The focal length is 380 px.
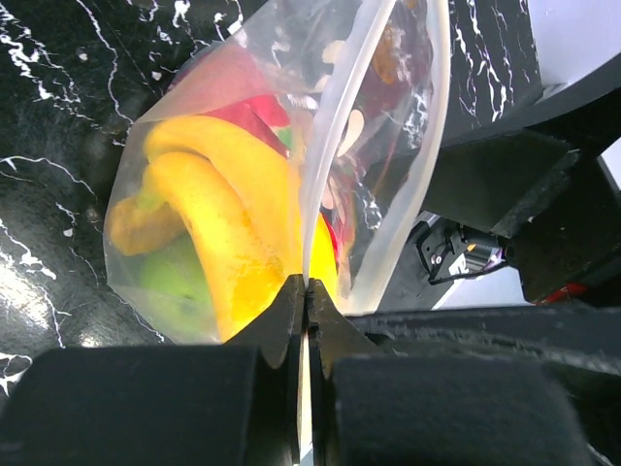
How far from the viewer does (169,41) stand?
0.291 metres

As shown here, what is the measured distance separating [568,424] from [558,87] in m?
0.763

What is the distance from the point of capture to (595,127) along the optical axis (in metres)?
0.134

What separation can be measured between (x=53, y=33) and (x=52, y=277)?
17.0cm

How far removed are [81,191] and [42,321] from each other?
10.2 centimetres

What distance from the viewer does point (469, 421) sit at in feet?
0.103

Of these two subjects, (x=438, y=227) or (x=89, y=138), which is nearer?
(x=89, y=138)

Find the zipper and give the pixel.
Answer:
(323, 155)

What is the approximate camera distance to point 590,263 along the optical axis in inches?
5.34

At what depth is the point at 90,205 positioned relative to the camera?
0.930ft

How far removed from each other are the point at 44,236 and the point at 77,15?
0.156m

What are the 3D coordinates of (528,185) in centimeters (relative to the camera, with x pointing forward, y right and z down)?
(15.5, 9.0, -2.1)

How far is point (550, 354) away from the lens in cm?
8.5

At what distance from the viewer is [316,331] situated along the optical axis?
93 mm

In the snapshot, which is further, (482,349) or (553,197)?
(553,197)

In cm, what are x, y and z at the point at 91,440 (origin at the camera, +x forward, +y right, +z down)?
(3.0, -1.8, 1.6)

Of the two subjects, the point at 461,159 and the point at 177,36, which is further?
the point at 177,36

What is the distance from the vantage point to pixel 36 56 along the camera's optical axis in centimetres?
24.9
